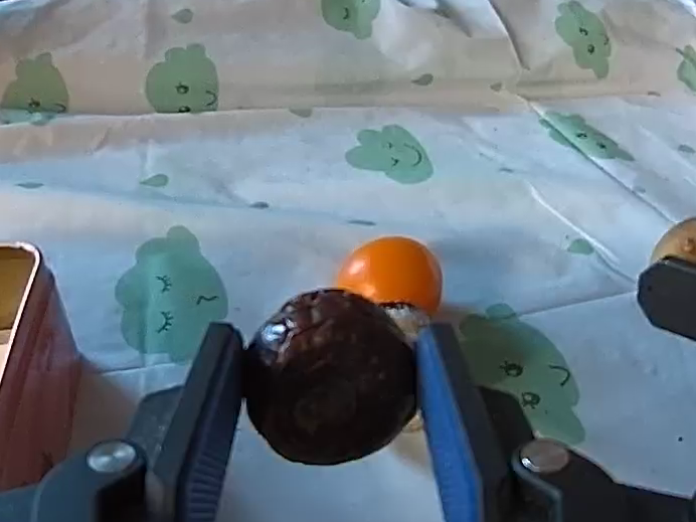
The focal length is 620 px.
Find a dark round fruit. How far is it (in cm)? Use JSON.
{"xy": [332, 379], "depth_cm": 11.2}
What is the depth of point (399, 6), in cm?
39.4
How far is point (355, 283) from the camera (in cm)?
20.9
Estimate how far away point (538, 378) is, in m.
0.198
